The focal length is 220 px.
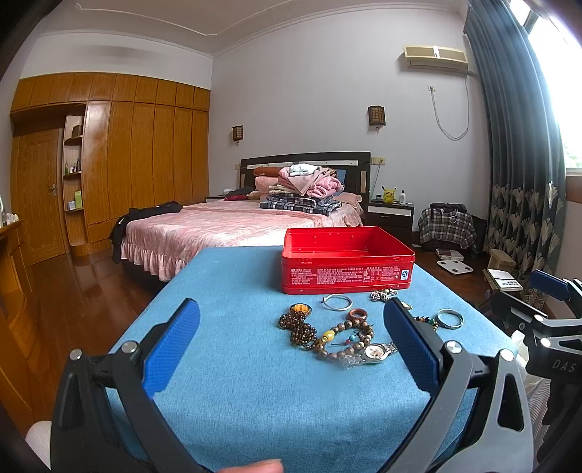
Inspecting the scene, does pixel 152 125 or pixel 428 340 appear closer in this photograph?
pixel 428 340

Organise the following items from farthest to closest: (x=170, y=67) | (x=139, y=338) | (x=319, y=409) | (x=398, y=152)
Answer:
(x=170, y=67) > (x=398, y=152) > (x=139, y=338) > (x=319, y=409)

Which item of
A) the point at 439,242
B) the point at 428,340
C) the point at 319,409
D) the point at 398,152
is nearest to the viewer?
the point at 428,340

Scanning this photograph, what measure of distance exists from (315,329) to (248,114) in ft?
11.68

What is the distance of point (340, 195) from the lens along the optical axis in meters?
2.42

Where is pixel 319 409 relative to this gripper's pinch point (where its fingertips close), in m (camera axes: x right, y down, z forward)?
(0.025, 0.120, 0.029)

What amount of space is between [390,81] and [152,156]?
340.8 cm

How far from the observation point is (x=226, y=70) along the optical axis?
120.57 inches

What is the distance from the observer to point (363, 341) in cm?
24.3

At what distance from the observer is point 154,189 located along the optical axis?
2.84 metres

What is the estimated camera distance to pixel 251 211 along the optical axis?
66.09 inches

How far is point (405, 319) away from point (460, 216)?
7.815 ft

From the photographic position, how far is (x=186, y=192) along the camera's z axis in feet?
11.12

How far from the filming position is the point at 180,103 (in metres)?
2.89

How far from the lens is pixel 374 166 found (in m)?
2.40

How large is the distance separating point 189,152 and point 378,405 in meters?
3.98

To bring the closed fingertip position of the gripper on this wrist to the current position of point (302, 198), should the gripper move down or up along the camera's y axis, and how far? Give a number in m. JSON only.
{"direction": "up", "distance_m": 0.333}

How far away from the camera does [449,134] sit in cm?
185.1

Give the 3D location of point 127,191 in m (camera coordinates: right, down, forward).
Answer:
(-2.308, -0.665, 2.442)

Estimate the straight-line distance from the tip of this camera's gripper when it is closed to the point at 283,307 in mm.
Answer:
222

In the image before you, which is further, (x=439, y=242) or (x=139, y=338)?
(x=439, y=242)

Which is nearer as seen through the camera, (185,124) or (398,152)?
(398,152)

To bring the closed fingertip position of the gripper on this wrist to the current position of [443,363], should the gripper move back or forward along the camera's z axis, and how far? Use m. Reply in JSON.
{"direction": "back", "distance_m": 0.074}

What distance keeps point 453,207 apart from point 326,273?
2247 mm

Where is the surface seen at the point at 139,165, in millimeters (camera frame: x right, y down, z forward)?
(-2207, -1060, 2545)

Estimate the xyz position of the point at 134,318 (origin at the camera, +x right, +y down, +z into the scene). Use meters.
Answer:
(-1.049, 0.526, 1.137)

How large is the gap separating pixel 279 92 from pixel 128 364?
344.6 centimetres
